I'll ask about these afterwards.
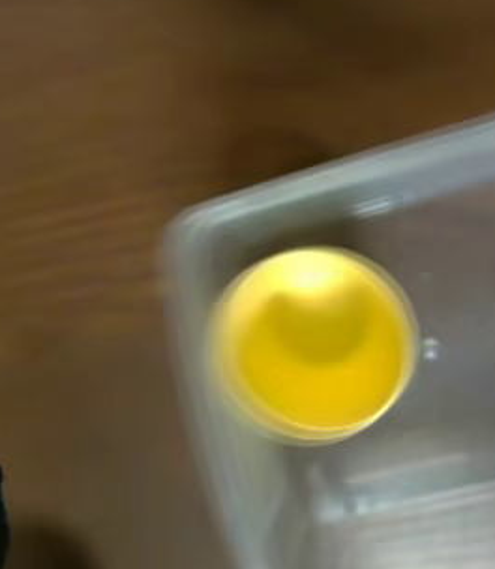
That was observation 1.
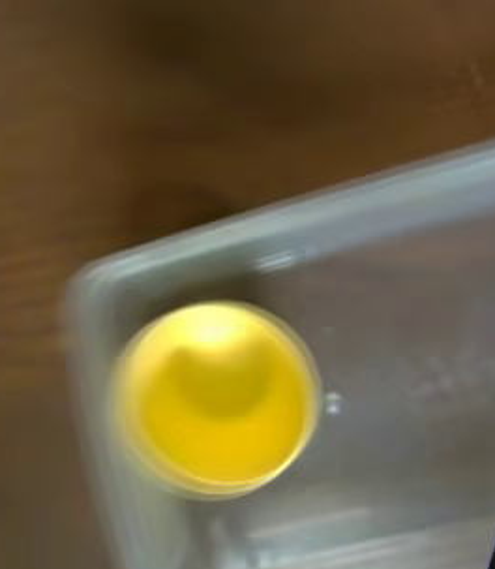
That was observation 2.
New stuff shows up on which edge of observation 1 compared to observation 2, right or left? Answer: Left
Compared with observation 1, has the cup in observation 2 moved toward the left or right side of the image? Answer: Left
